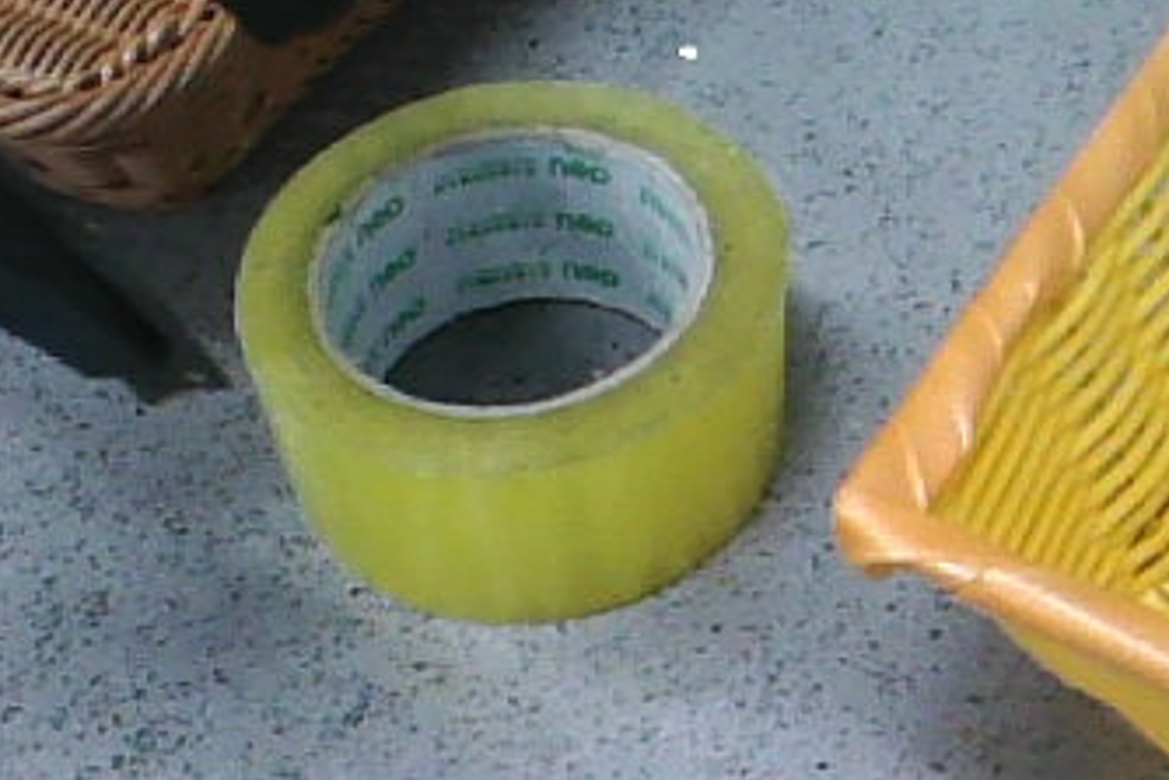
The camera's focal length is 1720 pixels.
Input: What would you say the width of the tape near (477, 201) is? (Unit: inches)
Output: 4.1 inches.
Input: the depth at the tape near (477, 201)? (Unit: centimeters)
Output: 37.9 centimeters.
